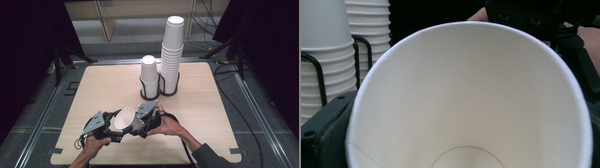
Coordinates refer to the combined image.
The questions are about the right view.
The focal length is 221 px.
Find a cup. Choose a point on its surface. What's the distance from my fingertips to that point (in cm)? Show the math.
Where the fingertips would meet: at (455, 99), depth ≈ 11.4 cm
Cup: at (465, 115), depth ≈ 12.9 cm
Forward = object depth - fingertip depth = 12.9 - 11.4 = 1.5 cm
Right of the fingertips ≈ 0.7 cm
Down from the fingertips ≈ 1.0 cm
Straight-line distance = sqrt(forward^2 + right^2 + down^2) = sqrt(1.5^2 + 0.7^2 + 1.0^2) = 1.9 cm
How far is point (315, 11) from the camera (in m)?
0.23
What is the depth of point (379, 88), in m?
0.09
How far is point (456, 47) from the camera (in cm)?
9.8
